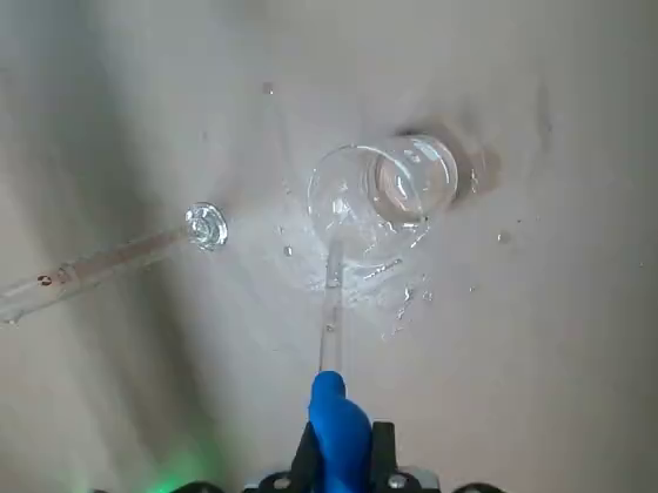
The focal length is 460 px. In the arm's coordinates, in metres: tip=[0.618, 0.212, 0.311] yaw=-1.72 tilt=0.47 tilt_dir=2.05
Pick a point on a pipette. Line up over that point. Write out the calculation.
Pipette: at (55, 284)
Spot straight below the gripper: (497, 225)
Offset right in the image ≈ -0.335 m
Offset up in the image ≈ -0.033 m
Image right, in the arm's axes = (cos(yaw), sin(yaw)) = (cos(-1.72), sin(-1.72)) = (-0.149, -0.989)
Image up, in the arm's axes = (-sin(yaw), cos(yaw)) = (0.989, -0.149)
Move = offset right × image right + offset up × image up = -0.335 × (-0.149, -0.989) + (-0.033) × (0.989, -0.149) = (0.017, 0.336) m
Target = tip + move = (0.618, 0.212) + (0.017, 0.336) = (0.635, 0.548) m
Length of the move = √(0.017² + 0.336²) = 0.336 m
Lined up before moving (within 0.02 m)? 0.336 ≥ 0.02, so no
